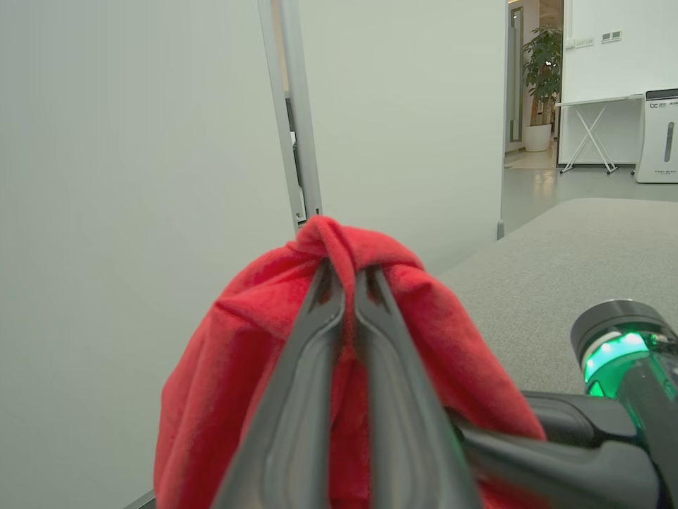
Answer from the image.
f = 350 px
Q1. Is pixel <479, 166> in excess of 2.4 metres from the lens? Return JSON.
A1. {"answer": false}

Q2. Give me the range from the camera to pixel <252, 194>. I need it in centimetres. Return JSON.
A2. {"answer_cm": 67.8}

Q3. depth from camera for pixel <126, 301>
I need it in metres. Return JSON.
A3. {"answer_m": 0.556}

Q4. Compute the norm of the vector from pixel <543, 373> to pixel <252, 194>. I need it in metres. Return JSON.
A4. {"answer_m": 0.560}

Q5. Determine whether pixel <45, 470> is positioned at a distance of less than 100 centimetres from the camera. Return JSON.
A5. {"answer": true}

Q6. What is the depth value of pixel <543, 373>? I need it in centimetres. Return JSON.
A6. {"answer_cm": 43.5}

